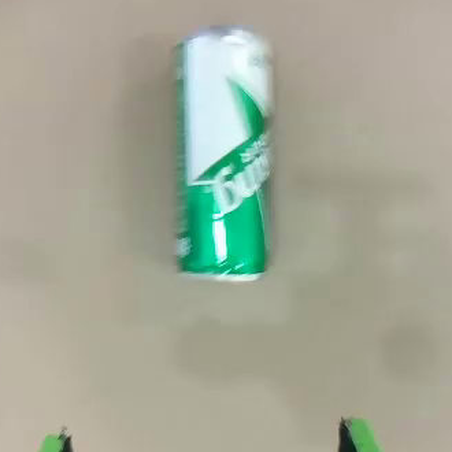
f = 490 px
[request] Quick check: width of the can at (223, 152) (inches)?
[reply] My estimate is 1.9 inches.
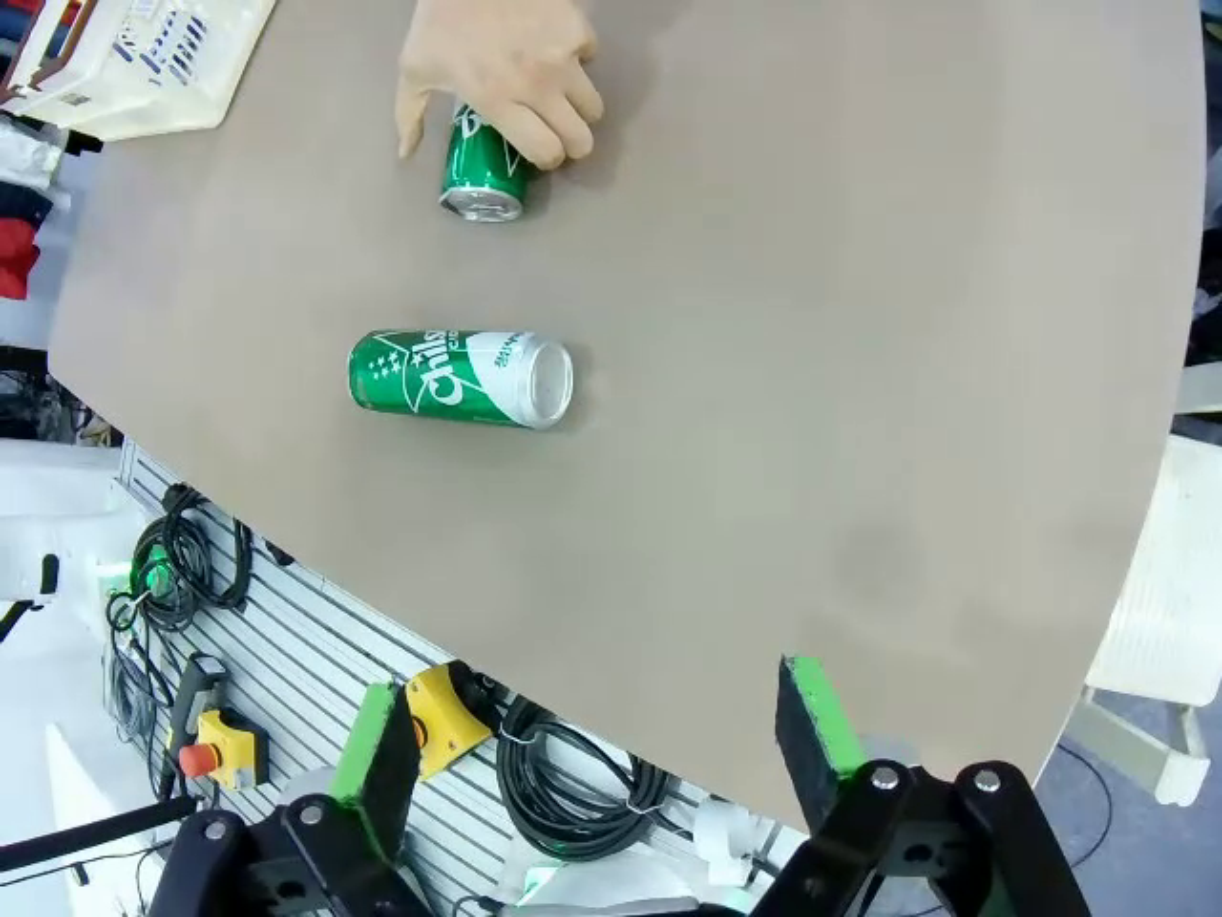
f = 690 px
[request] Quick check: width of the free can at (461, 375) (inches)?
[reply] My estimate is 2.0 inches.
